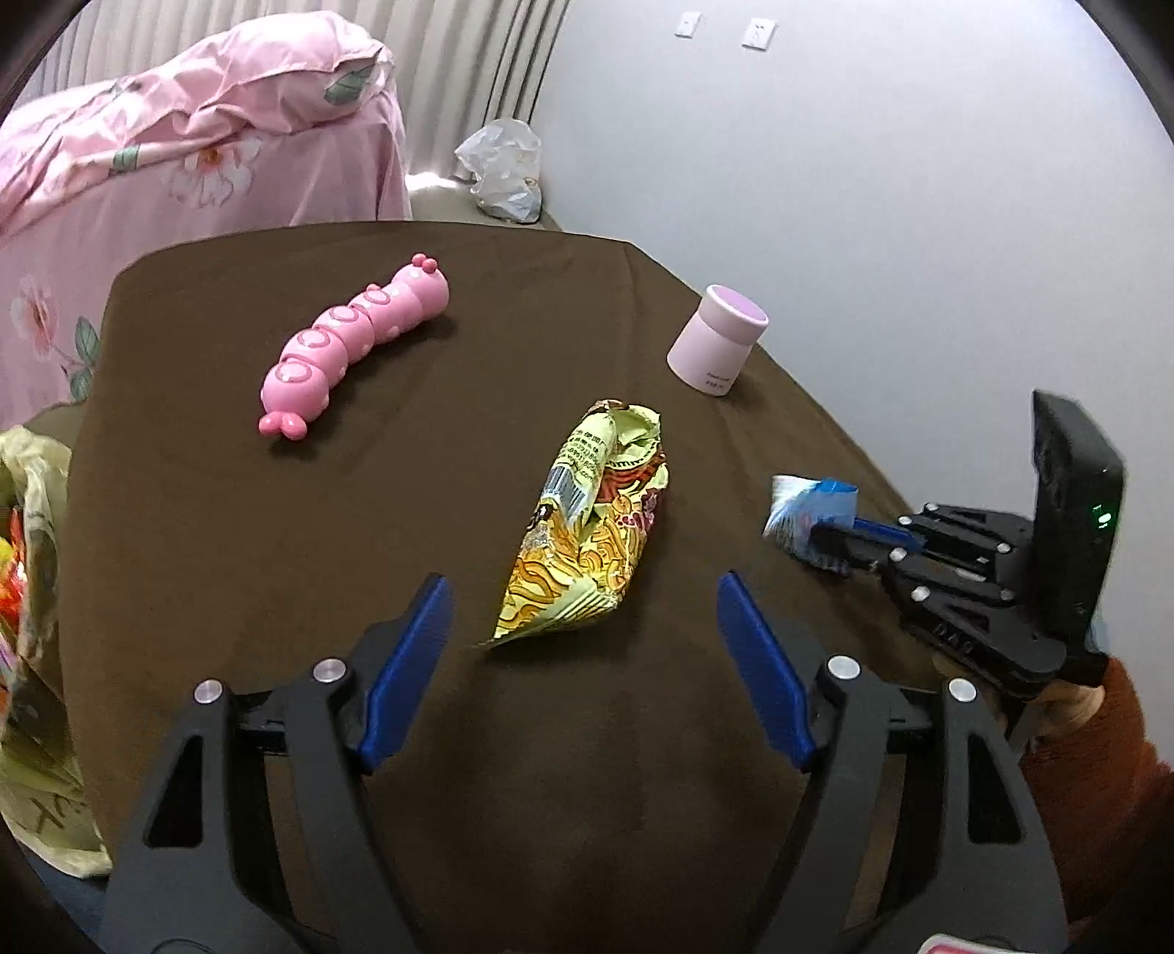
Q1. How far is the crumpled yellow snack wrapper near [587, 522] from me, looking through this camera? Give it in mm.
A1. approximately 160 mm

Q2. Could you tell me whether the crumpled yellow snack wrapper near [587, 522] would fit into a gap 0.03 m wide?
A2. no

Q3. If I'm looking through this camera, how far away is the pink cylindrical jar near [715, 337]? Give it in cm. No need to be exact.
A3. approximately 29 cm

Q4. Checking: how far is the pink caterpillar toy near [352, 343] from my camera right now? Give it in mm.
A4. approximately 191 mm

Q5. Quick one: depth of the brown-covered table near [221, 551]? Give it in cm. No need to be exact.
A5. approximately 12 cm

